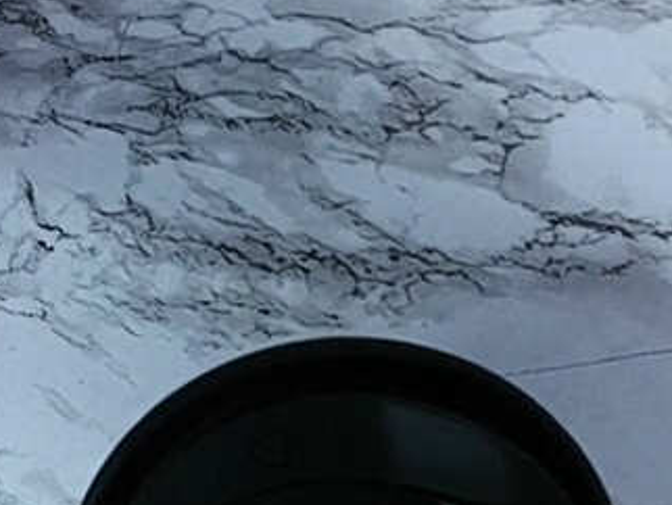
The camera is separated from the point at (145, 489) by 0.093 metres.
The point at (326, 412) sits 0.094 metres from the camera.
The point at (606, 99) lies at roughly 0.246 metres from the camera.
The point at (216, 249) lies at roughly 0.233 metres from the camera.
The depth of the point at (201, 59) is 0.252 metres.
